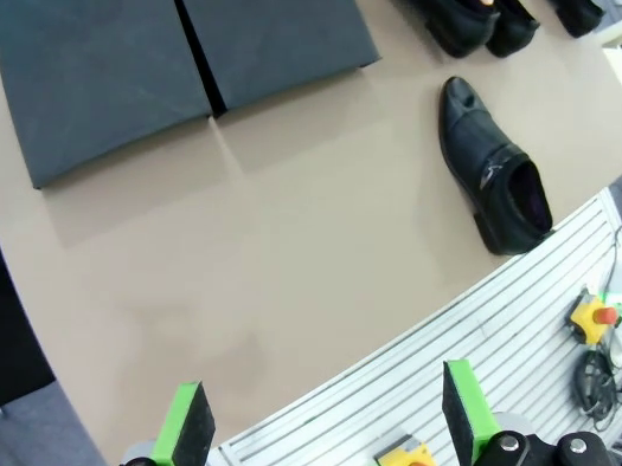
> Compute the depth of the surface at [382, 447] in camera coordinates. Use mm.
635
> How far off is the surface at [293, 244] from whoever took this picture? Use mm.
512
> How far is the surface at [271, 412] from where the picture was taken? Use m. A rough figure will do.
0.47
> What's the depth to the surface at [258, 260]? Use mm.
498
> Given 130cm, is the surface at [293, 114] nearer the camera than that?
Yes
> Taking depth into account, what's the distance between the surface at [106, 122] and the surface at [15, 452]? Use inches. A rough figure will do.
52
